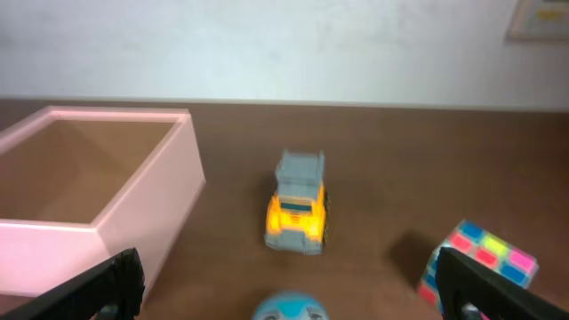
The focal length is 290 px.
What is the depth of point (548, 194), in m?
0.372
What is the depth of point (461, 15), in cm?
50.1
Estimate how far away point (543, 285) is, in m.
0.268
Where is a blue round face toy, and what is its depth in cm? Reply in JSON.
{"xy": [291, 306], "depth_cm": 19.6}
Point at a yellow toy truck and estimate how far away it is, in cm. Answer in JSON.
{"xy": [297, 212], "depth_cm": 28.2}
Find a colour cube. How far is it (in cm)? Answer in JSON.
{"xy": [504, 259], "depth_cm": 22.4}
